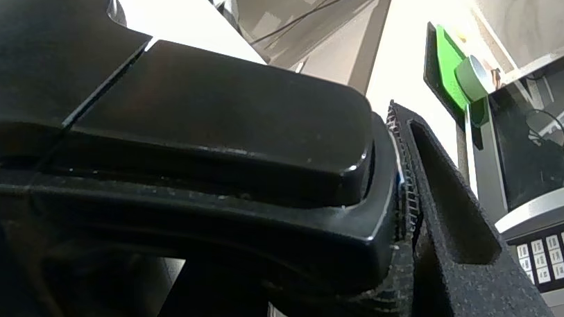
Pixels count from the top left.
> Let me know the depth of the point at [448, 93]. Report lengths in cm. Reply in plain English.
The point at [448, 93] sits 89.1 cm from the camera.
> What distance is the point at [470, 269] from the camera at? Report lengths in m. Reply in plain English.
Looking through the camera, the point at [470, 269] is about 0.070 m away.
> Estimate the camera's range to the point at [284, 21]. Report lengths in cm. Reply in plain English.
The point at [284, 21] is at a depth of 157.6 cm.
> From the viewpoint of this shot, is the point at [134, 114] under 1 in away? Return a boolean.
False
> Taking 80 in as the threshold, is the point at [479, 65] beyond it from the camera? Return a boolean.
False
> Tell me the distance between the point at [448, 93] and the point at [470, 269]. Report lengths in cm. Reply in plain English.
Straight-line distance, the point at [448, 93] to the point at [470, 269]: 89.0 cm.
